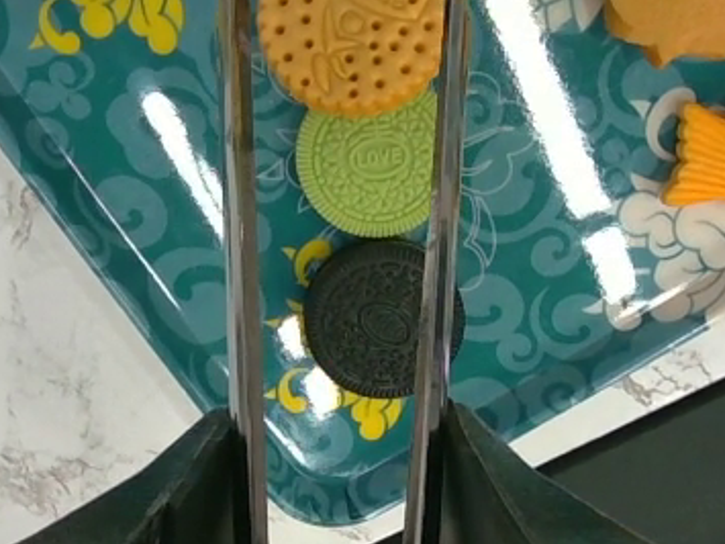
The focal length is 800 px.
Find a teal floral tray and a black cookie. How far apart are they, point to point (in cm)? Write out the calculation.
Teal floral tray: pixel (84, 68), depth ≈ 21.2 cm
Black cookie: pixel (366, 293), depth ≈ 22.4 cm
Offset in the image plane ≈ 9.6 cm
Depth offset = 22.4 - 21.2 = 1.2 cm
Distance = √(offset in the image plane² + depth offset²) = √(9.6² + 1.2²) = 9.7 cm
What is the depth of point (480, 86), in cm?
21.8
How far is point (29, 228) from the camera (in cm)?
22.9
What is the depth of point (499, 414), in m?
0.247
